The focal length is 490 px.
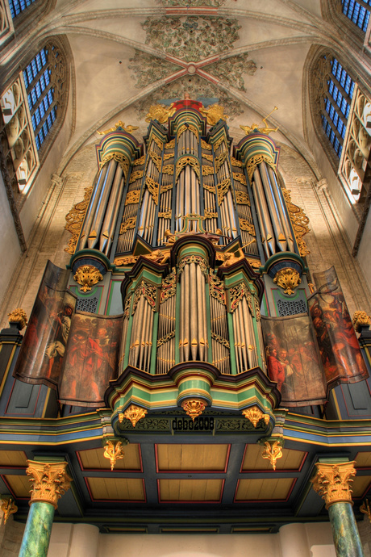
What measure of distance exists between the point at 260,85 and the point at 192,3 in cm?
423

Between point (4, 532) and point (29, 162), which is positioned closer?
point (4, 532)

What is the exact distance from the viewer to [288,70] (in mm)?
19938

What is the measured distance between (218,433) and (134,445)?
1.40 metres

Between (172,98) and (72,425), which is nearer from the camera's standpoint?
(72,425)

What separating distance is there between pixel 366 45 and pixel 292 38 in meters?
5.30

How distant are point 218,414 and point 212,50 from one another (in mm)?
17462

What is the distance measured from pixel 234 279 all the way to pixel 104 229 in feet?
16.5

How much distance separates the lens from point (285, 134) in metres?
20.3

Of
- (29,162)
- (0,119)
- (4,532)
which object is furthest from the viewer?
(29,162)

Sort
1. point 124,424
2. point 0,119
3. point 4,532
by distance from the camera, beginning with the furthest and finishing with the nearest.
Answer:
point 0,119
point 4,532
point 124,424

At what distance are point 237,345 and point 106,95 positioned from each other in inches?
635

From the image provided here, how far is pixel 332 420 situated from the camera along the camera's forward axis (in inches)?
327

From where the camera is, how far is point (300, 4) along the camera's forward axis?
1745 centimetres

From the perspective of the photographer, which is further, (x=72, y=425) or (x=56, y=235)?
(x=56, y=235)

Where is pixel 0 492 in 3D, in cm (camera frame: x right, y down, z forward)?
(-334, 385, 877)

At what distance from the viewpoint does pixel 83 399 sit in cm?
808

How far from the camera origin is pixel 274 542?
361 inches

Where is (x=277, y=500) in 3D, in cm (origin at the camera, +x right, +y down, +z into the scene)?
(169, 408, 895)

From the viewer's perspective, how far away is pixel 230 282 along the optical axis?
9180 mm

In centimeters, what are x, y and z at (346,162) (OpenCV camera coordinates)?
(526, -378, 1588)

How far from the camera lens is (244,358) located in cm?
772

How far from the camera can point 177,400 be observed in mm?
7023
